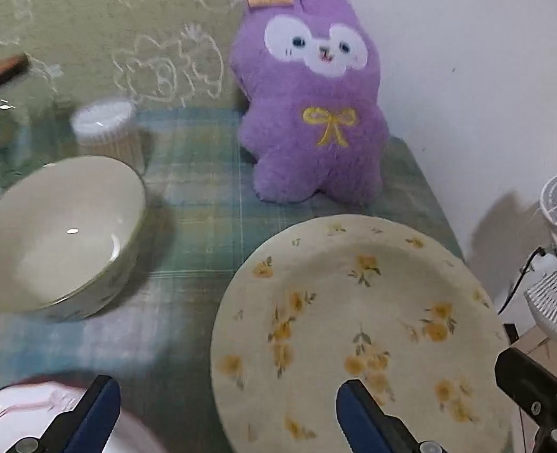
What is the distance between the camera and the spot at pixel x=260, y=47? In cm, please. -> Its depth is about 24.7 cm.
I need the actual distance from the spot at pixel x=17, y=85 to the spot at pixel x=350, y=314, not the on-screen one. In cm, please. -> About 32.6 cm, straight-line.
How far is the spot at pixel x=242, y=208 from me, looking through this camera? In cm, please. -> The depth is 27.4 cm.
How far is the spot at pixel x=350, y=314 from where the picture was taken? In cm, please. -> Maybe 21.0 cm.
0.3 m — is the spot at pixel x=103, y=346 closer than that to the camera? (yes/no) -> Yes
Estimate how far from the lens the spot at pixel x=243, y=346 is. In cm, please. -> The spot at pixel x=243, y=346 sits about 15.9 cm away.
